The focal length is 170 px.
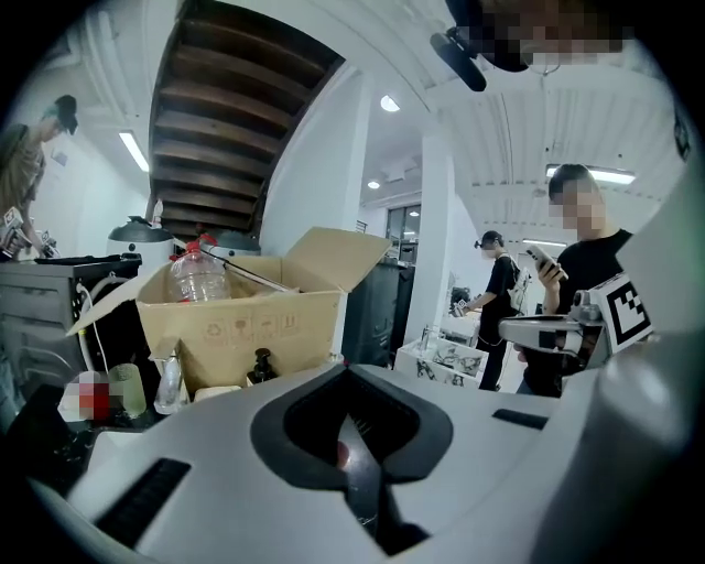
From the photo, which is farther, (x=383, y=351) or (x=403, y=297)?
(x=403, y=297)

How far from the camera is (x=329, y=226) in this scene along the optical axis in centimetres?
84.8

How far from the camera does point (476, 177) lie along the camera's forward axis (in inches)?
79.49

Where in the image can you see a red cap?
(193, 247)

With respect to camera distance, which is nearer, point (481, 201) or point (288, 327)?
point (288, 327)

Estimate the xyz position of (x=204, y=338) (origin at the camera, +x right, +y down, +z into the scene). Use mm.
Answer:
(-326, 126, 288)

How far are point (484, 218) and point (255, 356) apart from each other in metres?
4.95

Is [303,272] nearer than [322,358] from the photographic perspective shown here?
No

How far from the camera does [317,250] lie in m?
0.75

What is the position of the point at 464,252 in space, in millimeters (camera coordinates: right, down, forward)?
(3450, -898, 4473)

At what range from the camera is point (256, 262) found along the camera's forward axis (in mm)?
789

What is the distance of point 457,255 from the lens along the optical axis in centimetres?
463.5

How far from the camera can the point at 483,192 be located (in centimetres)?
224.9

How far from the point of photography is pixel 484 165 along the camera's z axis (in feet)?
5.54

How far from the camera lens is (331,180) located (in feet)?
2.85

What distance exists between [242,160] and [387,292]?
182.2 cm

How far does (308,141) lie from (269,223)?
3.195 ft

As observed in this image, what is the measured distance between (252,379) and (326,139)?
138.8 cm
